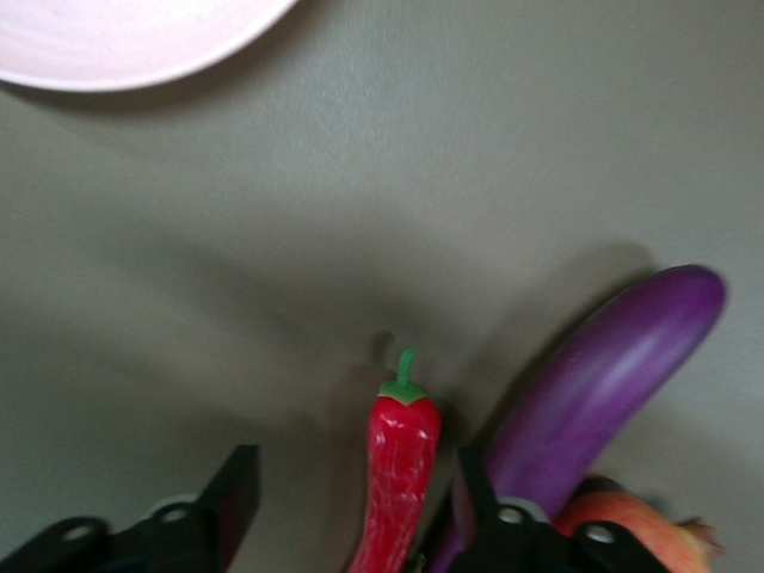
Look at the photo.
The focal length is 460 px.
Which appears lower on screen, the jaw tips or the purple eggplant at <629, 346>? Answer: the jaw tips
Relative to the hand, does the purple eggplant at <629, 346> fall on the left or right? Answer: right
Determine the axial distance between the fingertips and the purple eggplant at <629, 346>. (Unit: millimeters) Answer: 28
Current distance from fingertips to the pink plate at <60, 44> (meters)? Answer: 0.178
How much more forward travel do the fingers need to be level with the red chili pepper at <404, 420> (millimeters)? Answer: 32
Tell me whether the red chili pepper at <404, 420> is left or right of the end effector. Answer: right
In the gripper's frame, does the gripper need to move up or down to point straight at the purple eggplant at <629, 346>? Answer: up
